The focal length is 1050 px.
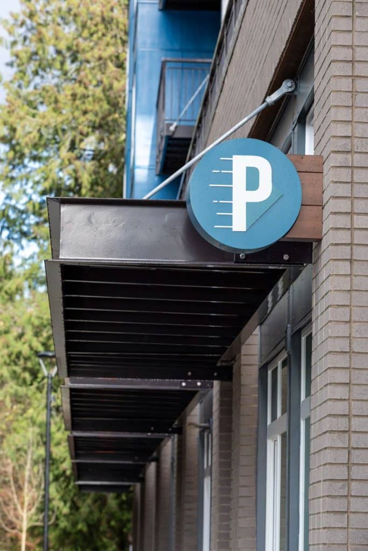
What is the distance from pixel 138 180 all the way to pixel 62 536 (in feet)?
67.2

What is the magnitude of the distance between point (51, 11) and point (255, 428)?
98.6 feet

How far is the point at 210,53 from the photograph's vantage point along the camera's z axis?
76.3ft

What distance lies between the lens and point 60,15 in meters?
37.9

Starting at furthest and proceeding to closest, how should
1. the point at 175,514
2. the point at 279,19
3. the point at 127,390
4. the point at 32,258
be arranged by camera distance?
the point at 32,258 → the point at 175,514 → the point at 127,390 → the point at 279,19

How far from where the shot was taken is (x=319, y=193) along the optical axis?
627cm

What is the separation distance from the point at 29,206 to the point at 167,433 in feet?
60.4

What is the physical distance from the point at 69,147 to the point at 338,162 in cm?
3233

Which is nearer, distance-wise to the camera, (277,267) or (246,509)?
(277,267)

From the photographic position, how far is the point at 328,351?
18.7ft

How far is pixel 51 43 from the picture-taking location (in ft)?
122

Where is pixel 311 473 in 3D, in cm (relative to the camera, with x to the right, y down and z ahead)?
(73, 115, 605)

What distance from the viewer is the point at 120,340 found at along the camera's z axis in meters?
10.1

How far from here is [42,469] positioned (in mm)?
43250

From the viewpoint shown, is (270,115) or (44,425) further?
(44,425)

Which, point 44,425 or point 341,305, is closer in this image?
point 341,305

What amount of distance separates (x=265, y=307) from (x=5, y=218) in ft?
95.3

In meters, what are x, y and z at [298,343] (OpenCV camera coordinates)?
(0.86, 0.51, 7.91)

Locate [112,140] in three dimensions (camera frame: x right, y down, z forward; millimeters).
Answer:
(-2499, -4762, 36875)

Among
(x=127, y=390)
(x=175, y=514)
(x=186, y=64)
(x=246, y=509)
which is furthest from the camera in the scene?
(x=186, y=64)

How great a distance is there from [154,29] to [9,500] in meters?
28.7

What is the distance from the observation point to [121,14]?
38.1m

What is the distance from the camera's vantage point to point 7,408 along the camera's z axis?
4659 cm
